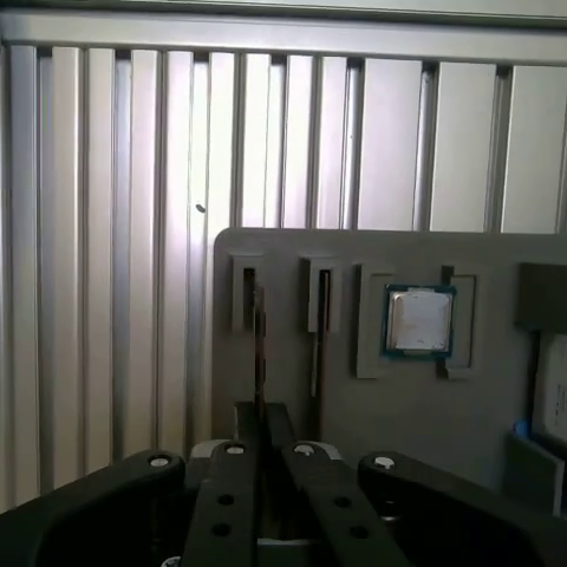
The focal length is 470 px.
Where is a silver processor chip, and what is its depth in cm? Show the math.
Position in the image: (419, 312)
Endpoints: (417, 351), (421, 288)
Size in the image = sqrt((421 - 417)^2 + (351 - 288)^2) = 63 px
True size ≈ 3.2 cm
Distance = focal length * true size / size in the image = 470 * 3.2 / 63 = 23.9 cm
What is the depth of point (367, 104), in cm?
24.1
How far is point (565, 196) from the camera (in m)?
0.251
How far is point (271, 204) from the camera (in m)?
0.245
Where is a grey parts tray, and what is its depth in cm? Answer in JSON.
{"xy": [445, 412], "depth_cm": 25.0}
